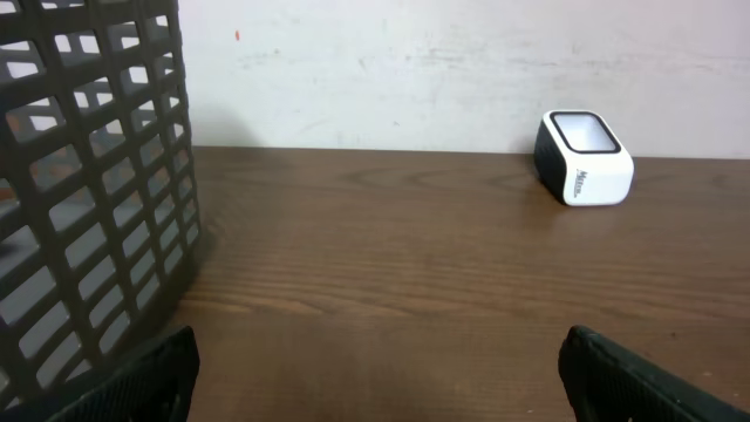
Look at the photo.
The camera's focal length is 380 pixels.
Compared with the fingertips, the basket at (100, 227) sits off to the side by 155 millimeters left.
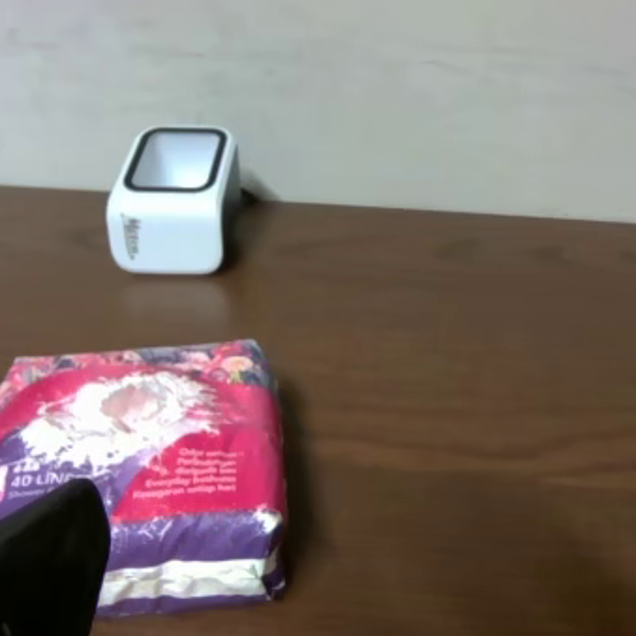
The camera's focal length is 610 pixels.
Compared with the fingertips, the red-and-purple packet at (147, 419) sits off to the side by 106 millimeters left.
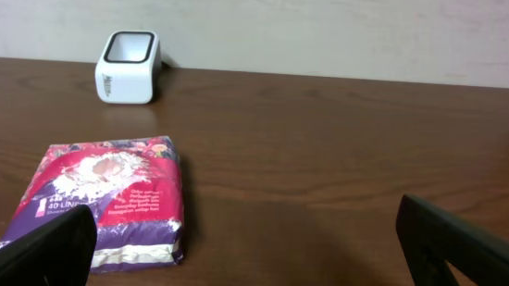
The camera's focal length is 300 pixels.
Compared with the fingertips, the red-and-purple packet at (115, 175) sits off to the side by 106 millimeters left.
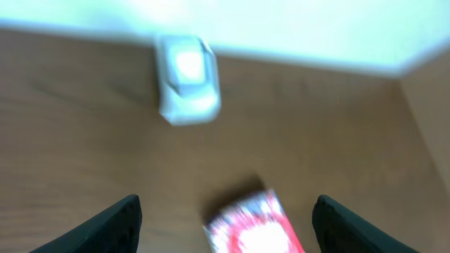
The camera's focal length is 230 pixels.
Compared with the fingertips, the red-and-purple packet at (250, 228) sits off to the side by 36 millimeters right.
